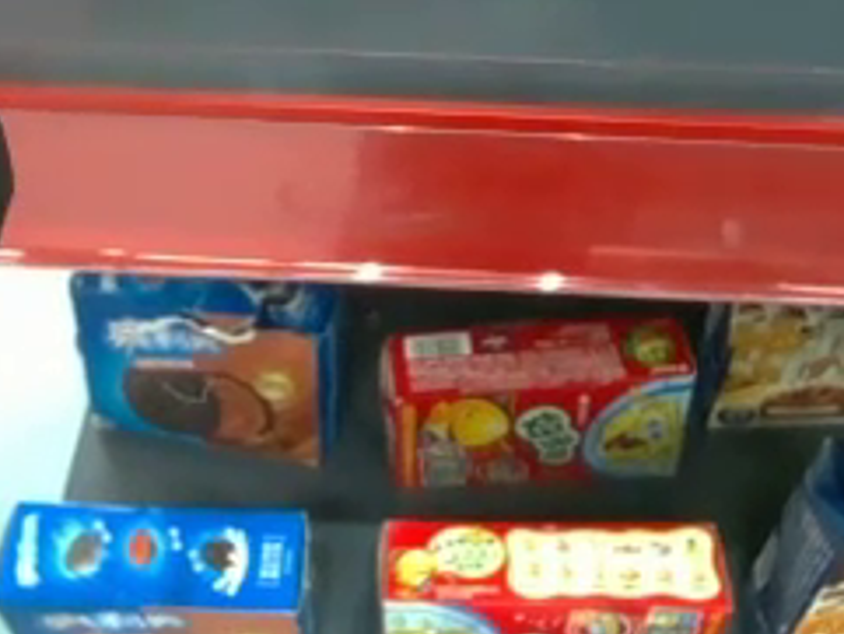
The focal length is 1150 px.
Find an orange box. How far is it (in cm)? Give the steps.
Location: (520, 600)
Edges: (386, 600), (733, 604)
Apparent size = √((733 − 386)² + (604 − 600)²) = 347 px
True size ≈ 15.0 cm
Distance = focal length × true size / apparent size = 1150 × 15.0 / 347 = 49.7 cm
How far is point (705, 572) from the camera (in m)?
0.499
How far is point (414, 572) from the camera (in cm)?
50.4
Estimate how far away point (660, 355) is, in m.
0.571
